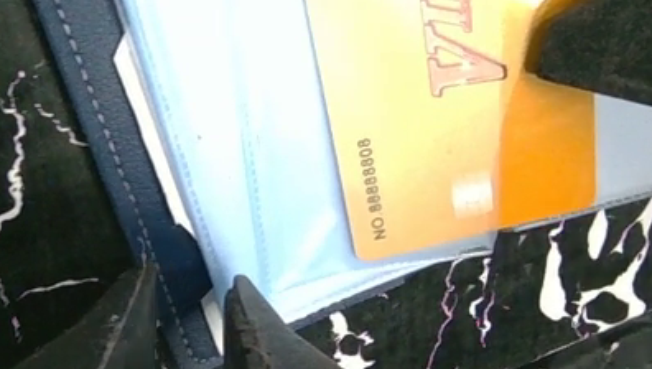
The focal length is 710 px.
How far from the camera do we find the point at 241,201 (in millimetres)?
148

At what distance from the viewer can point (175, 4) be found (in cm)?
13.0

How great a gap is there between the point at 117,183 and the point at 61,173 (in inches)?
0.44

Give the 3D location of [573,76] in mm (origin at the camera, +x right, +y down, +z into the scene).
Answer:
(46, -21, 147)

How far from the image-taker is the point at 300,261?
15.9 cm

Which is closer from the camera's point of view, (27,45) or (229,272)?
(27,45)

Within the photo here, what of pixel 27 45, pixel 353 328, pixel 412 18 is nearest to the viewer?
pixel 27 45

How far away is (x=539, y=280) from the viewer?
0.208 meters

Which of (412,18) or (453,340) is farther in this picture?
(453,340)

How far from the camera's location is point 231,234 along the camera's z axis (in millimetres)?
150

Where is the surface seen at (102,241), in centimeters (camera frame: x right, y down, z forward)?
(-4.6, 1.2, 14.2)

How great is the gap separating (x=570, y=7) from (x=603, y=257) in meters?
0.086

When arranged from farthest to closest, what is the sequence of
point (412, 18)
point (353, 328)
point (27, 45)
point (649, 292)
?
point (649, 292) > point (353, 328) > point (412, 18) > point (27, 45)

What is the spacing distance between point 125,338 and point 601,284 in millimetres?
155

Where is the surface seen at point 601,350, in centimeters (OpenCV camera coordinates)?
(8.3, 5.1, 23.4)

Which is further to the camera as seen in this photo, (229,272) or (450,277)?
(450,277)

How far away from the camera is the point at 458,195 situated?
6.49 inches

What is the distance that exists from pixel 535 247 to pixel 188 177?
104 mm

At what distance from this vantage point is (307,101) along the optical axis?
146 mm

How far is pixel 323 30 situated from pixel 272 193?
0.035 metres

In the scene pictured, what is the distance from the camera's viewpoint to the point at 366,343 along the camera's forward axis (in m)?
0.187

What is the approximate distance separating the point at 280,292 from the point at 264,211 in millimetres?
21

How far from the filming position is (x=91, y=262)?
14.3cm
